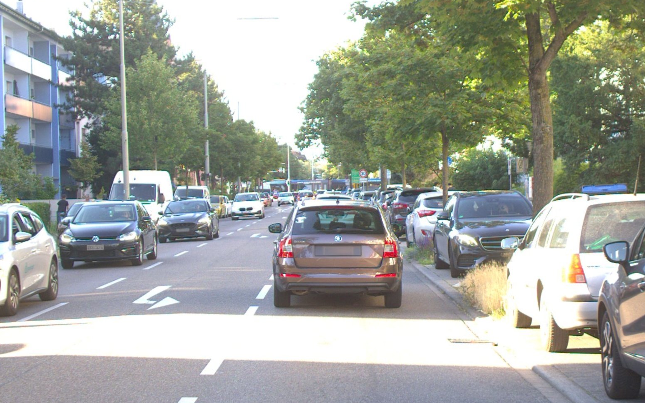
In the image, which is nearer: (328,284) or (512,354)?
(512,354)

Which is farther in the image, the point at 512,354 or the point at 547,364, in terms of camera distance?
the point at 512,354

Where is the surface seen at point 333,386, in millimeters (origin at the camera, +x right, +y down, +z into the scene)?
(94, 1475, 11468)

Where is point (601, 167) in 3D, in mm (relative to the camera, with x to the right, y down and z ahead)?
(8176, -994, 41697)

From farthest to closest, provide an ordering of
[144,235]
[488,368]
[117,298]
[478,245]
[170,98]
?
1. [170,98]
2. [144,235]
3. [478,245]
4. [117,298]
5. [488,368]

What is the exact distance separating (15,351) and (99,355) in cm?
117

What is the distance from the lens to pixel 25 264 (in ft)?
63.0

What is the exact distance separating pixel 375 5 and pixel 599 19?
440 cm

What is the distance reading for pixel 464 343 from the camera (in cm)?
1515

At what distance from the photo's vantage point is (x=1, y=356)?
46.2 feet

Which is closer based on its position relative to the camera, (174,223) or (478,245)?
(478,245)

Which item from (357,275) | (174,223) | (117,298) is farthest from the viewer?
(174,223)

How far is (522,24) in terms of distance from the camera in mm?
18426

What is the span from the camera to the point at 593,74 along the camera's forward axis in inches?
1653

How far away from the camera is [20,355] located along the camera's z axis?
45.7ft

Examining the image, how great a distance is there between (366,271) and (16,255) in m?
4.80

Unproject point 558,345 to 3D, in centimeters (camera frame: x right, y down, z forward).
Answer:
(219, 133, 1320)

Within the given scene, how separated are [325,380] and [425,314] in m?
6.94

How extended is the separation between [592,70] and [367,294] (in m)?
25.5

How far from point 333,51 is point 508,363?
55.9 m

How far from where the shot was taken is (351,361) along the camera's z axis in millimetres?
13163

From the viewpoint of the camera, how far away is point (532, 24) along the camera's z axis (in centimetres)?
1842

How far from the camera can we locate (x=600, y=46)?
136 ft
